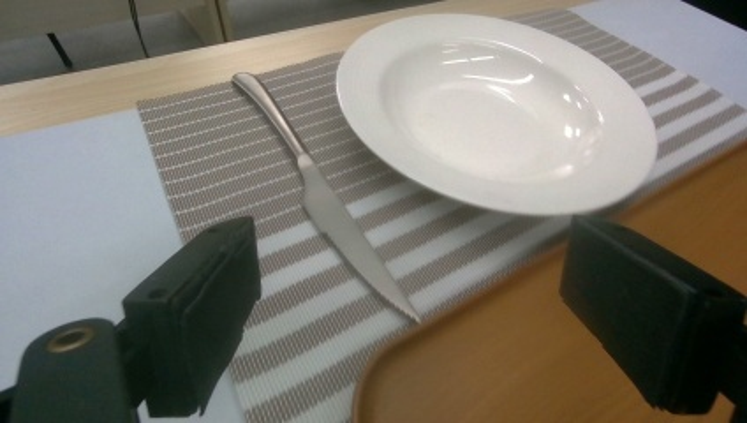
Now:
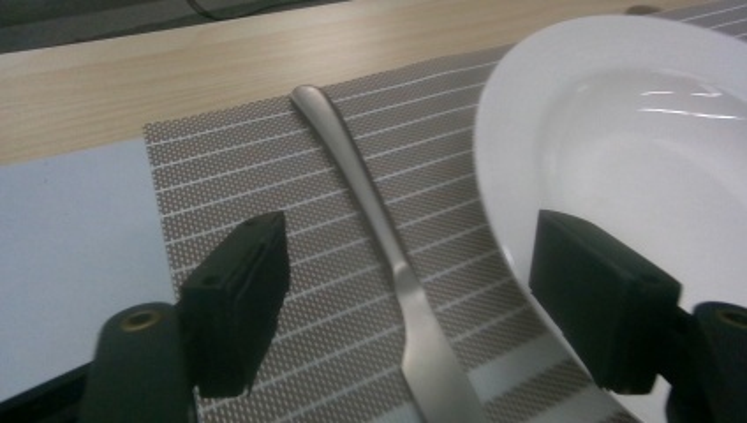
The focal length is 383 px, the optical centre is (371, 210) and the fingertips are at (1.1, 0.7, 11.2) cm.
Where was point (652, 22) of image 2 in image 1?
[447, 16]
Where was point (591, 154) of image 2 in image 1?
[424, 94]
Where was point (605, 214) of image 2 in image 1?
[434, 121]
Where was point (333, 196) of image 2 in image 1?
[261, 129]
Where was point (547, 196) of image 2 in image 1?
[391, 116]
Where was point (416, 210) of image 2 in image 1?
[314, 132]
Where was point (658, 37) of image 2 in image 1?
[451, 24]
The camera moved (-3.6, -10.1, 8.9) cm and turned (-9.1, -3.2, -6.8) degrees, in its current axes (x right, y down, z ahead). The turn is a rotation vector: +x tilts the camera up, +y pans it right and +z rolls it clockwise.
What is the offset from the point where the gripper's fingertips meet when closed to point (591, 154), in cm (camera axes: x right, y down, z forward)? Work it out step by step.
In image 1: (424, 94)
Lens distortion: small
With the camera's turn undone = (424, 94) rotated by (9.1, 3.2, 6.8) degrees = (468, 31)
Disparity in x = 468 - 591 = -123 px
Pixels from centre = 468 - 371 = 97 px
Depth = (focal length * move right - pixels from centre * move ahead) / disparity = (383 * (-3.6) - 97 * 8.9) / (-123) = (-1378.8 - 863.3) / (-123) = -2242.1 / (-123) = 18.2 cm
Right of the camera = (x - centre x) * depth / focal length = (591 - 371) * 18.2 / 383 = 10.5 cm
Down from the camera = (y - centre y) * depth / focal length = (154 - 210) * 18.2 / 383 = -2.7 cm
Offset = (right, down, depth) - fingertips = (10.5, -2.7, 18.2) - (1.1, 0.7, 11.2) = (9.4, -3.4, 7.0) cm
Would the fingertips close on that exact spot? no
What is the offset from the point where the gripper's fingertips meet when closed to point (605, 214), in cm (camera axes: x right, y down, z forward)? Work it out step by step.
In image 1: (434, 121)
Lens distortion: small
With the camera's turn undone = (434, 121) rotated by (9.1, 3.2, 6.8) degrees = (475, 63)
Disparity in y = 63 - 214 = -151 px
Pixels from centre = 63 - 210 = -147 px
Depth = (focal length * move down - pixels from centre * move ahead) / disparity = (383 * (-10.1) - (-147) * 8.9) / (-151) = (-3868.3 - (-1308.3)) / (-151) = -2560 / (-151) = 17.0 cm
Right of the camera = (x - centre x) * depth / focal length = (605 - 371) * 17.0 / 383 = 10.4 cm
Down from the camera = (y - centre y) * depth / focal length = (214 - 210) * 17.0 / 383 = 0.2 cm
Offset = (right, down, depth) - fingertips = (10.4, 0.2, 17.0) - (1.1, 0.7, 11.2) = (9.3, -0.5, 5.8) cm
Would the fingertips close on that exact spot? no
